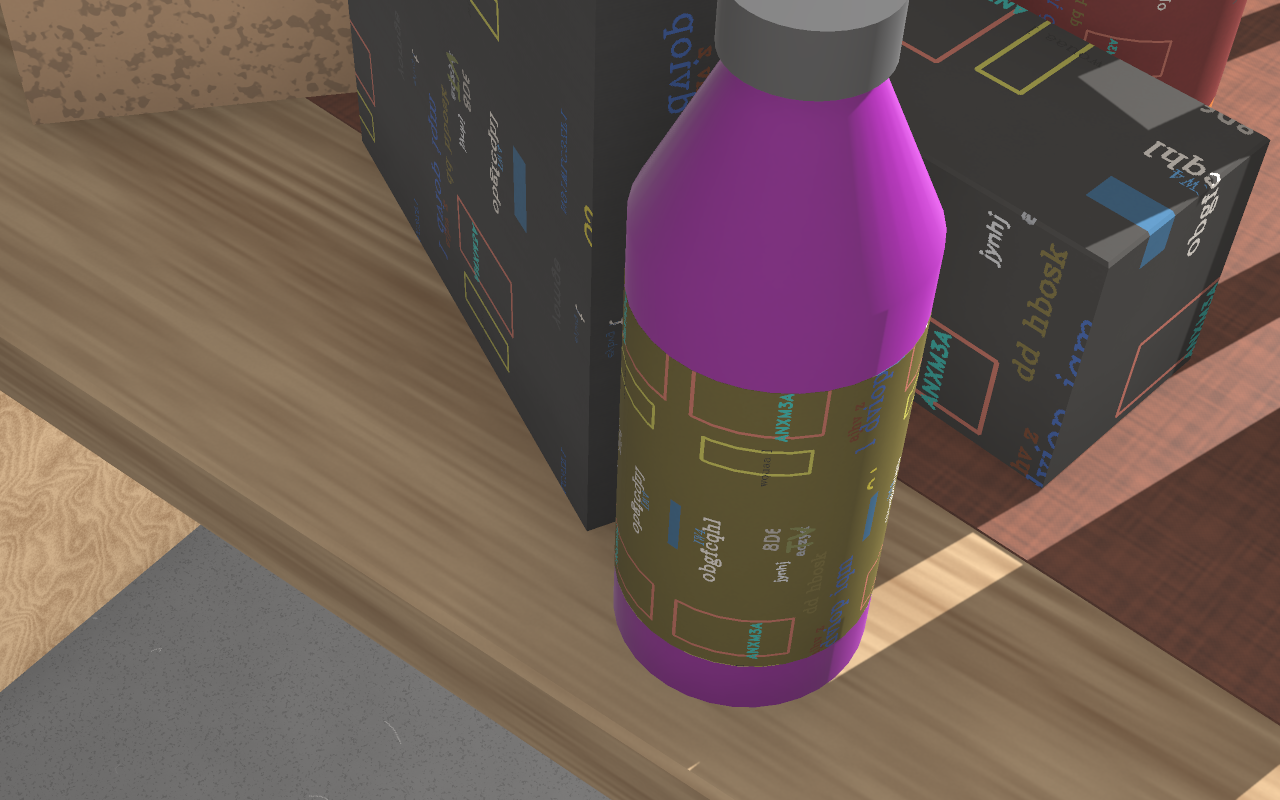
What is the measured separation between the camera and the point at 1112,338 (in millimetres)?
394

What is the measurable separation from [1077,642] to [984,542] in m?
0.032

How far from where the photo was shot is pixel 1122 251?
0.369 metres

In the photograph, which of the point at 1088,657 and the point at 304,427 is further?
the point at 304,427

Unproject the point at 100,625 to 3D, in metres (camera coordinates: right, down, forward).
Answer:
(-0.397, 0.166, 1.304)

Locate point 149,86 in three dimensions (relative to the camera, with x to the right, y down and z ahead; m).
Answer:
(-0.138, -0.088, 0.499)

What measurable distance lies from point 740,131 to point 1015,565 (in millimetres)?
159

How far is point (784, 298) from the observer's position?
0.291m

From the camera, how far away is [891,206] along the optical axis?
29.2 cm

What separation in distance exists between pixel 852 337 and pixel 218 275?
0.220m

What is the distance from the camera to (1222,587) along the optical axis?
0.400 meters

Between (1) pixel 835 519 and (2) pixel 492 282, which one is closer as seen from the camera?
(1) pixel 835 519

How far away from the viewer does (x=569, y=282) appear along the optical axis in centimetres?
36.1

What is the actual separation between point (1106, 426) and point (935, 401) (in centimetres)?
4.1

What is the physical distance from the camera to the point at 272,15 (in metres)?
0.491

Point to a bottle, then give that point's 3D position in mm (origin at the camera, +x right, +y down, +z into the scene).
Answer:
[771, 353], at (22, -8, 298)

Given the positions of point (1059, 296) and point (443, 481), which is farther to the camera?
point (443, 481)

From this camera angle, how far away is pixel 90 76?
493 millimetres
